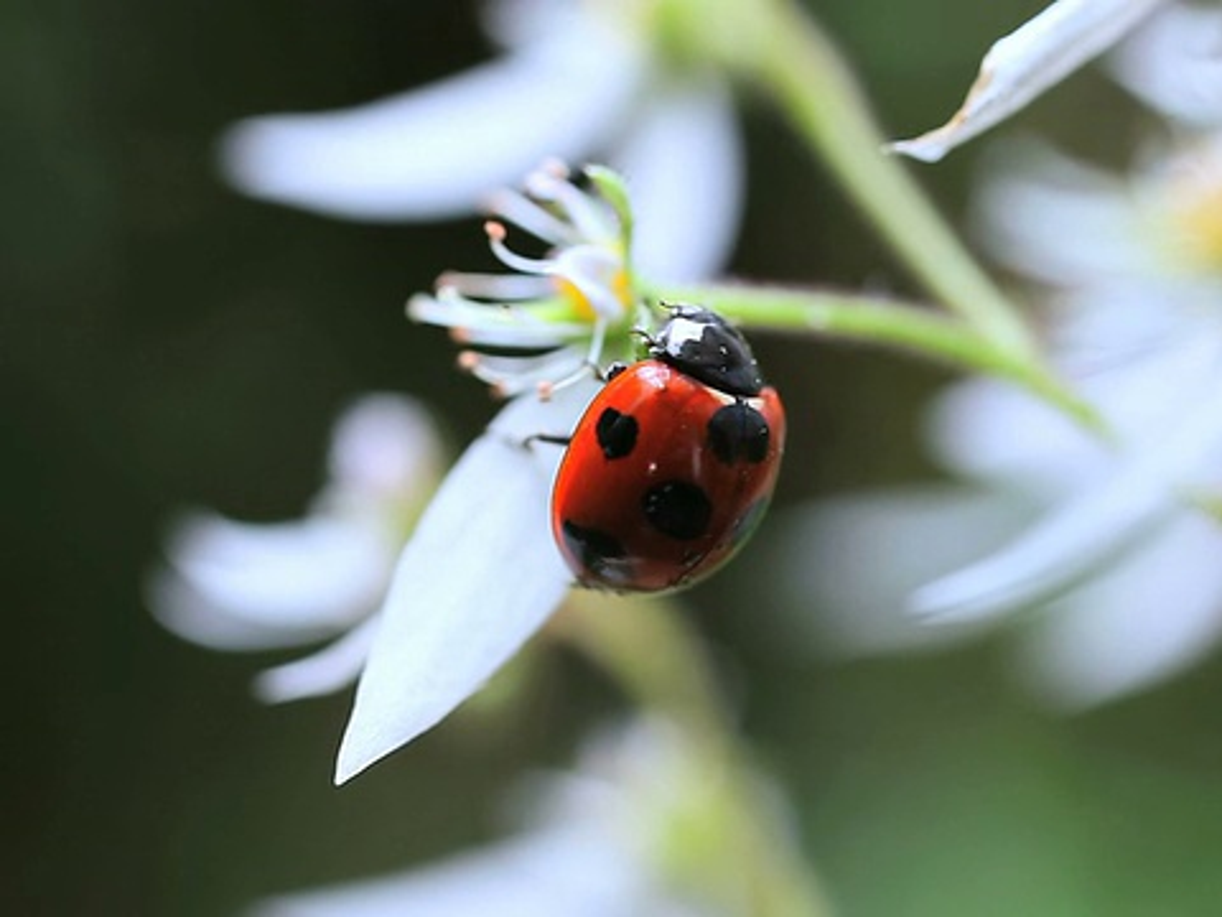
From the look of it, the long white petal located at (444, 131) is 115 mm from the camera.
For the point at (1118, 225) versus the white petal located at (464, 587), the deeper object is the point at (1118, 225).
Comparing the point at (390, 508) with the point at (591, 383), the object at greater depth is the point at (390, 508).
From the lens, the ladybug's red shell located at (665, 480) is about 77 mm away.
Of the point at (462, 118) and the thin stem located at (892, 334), the more remote from the camera is the point at (462, 118).
The 3D distance between the white petal located at (464, 587) and the ladybug's red shell located at (665, 480) comes to 7 mm.
